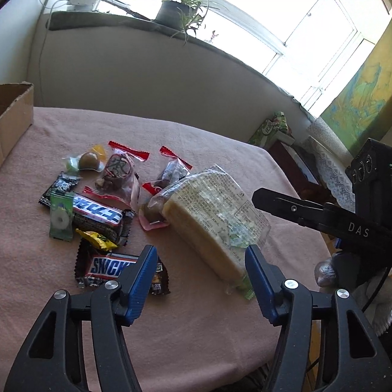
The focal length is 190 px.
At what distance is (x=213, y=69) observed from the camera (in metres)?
0.632

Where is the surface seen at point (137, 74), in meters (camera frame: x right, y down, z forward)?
(-0.221, -0.454, 0.562)

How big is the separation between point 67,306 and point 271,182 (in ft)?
1.318

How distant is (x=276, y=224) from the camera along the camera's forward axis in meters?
0.290

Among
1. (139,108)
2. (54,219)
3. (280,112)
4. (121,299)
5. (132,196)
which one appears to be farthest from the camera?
(280,112)

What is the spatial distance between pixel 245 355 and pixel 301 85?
7.479ft

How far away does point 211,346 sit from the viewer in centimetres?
12.9

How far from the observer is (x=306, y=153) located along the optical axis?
1101mm

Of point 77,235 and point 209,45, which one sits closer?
point 77,235

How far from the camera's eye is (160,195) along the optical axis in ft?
0.557

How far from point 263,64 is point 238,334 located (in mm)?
1904

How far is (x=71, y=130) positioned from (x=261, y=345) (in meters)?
0.372

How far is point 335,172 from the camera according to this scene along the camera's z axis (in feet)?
3.128

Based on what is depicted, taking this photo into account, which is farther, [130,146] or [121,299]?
[130,146]

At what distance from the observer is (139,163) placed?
0.803 feet

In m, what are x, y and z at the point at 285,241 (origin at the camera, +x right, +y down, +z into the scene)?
(0.146, 0.075, 0.272)

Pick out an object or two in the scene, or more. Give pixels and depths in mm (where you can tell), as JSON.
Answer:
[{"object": "blue-and-white labelled bar", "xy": [96, 212], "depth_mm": 151}, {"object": "green mint pack", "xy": [61, 215], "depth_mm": 131}, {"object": "potted plant", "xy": [174, 12]}]

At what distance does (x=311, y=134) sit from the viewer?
3.442 ft
